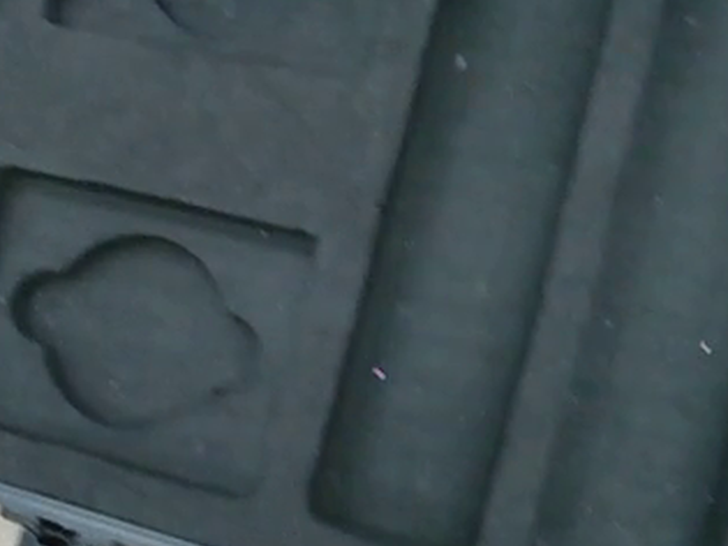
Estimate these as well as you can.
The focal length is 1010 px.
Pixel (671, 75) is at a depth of 269 mm.
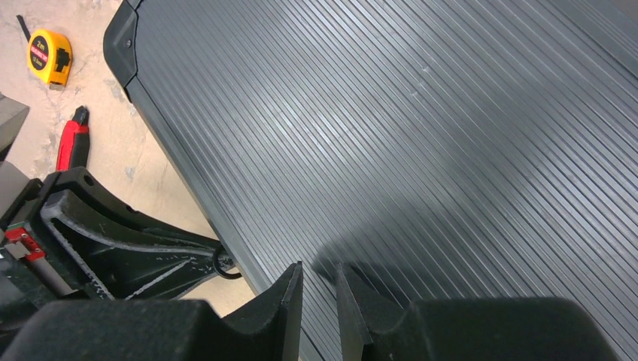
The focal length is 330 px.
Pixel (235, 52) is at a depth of 172 mm.
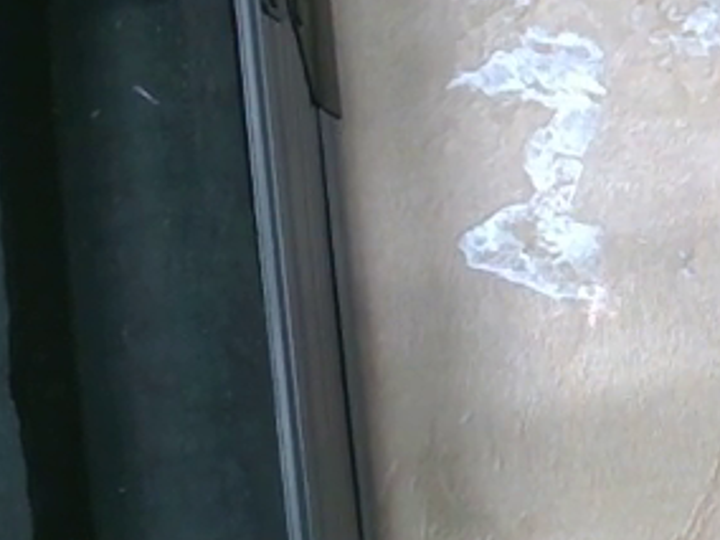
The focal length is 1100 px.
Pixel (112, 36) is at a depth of 239 mm.
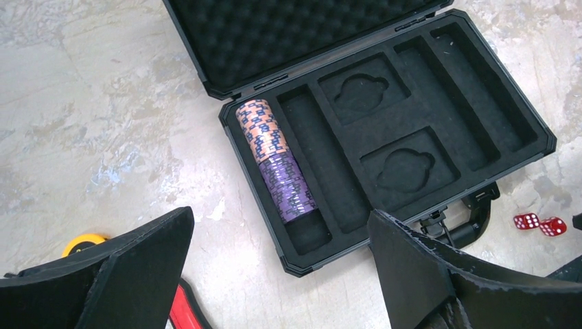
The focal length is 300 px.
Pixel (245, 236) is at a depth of 359 mm.
